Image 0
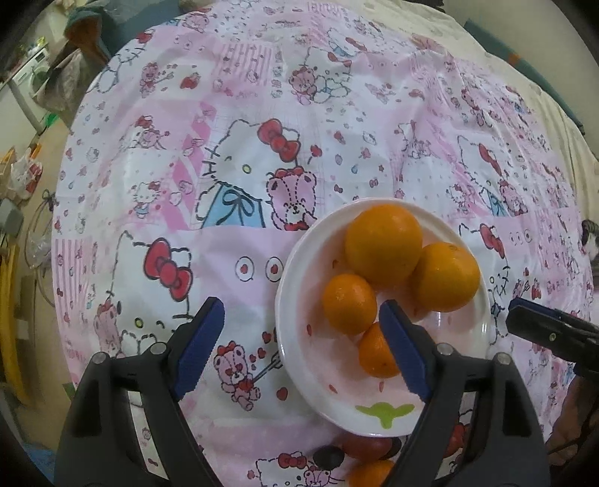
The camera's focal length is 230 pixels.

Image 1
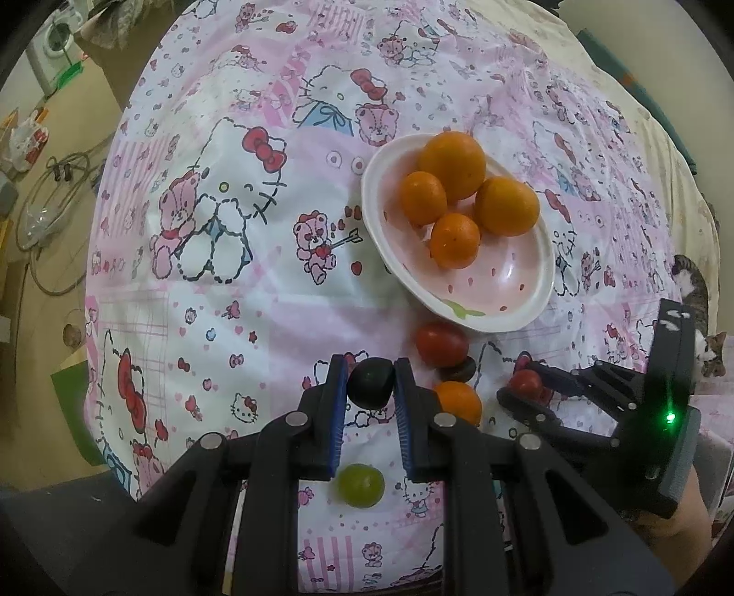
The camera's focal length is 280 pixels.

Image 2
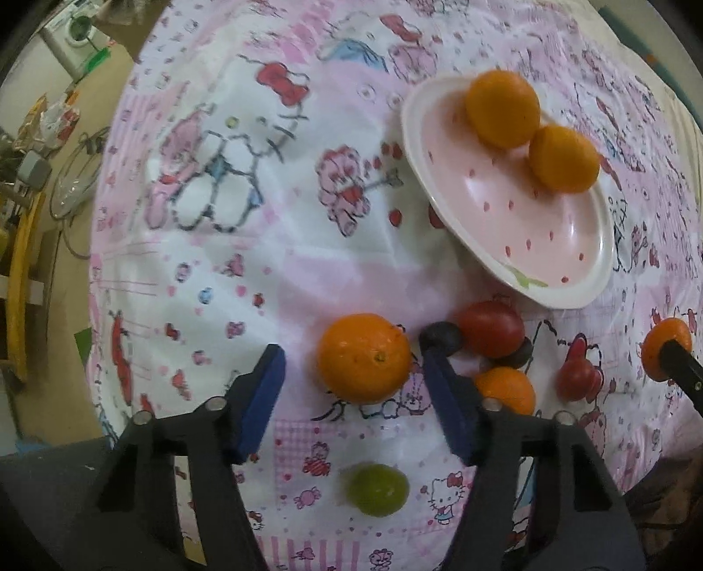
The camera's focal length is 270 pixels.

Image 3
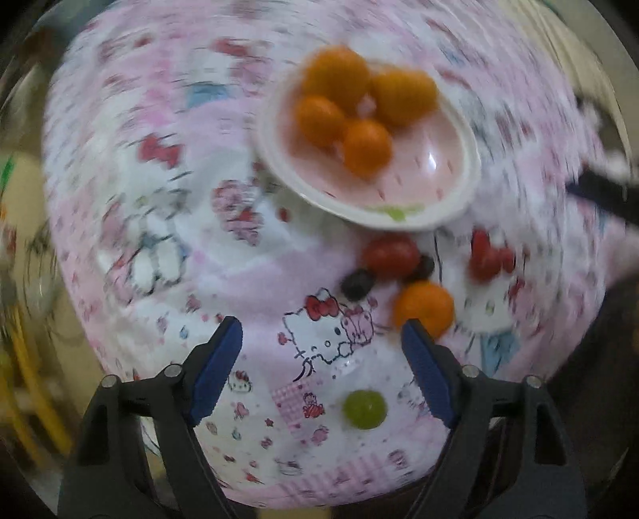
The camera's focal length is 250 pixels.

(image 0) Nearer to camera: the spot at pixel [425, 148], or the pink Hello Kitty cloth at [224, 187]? Should be the pink Hello Kitty cloth at [224, 187].
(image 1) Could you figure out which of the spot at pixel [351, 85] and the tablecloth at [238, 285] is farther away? the spot at pixel [351, 85]
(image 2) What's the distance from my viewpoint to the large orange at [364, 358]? It's about 4 inches away.
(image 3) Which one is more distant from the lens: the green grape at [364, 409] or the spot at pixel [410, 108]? The spot at pixel [410, 108] lies farther out.
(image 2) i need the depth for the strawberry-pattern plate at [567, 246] The strawberry-pattern plate at [567, 246] sits about 6 inches away.
